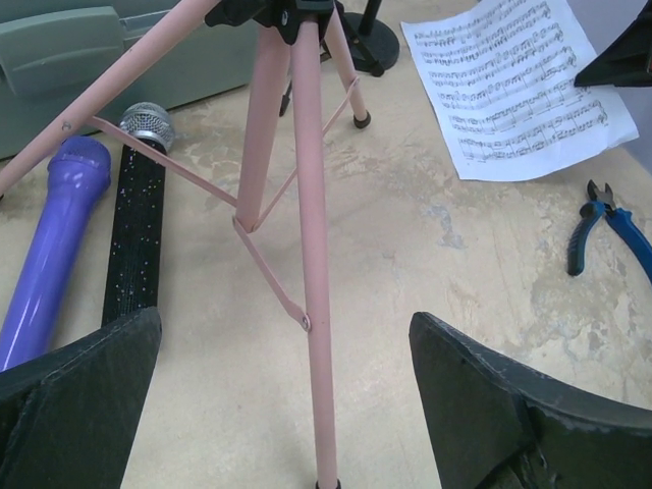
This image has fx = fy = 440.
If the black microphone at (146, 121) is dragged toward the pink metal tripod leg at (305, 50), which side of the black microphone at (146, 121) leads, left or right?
Right.
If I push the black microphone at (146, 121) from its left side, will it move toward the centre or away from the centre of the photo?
Toward the centre.
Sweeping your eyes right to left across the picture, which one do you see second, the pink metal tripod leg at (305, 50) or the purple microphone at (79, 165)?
The purple microphone.
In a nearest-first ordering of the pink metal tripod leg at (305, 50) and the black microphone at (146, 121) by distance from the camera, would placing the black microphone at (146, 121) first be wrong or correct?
Wrong.
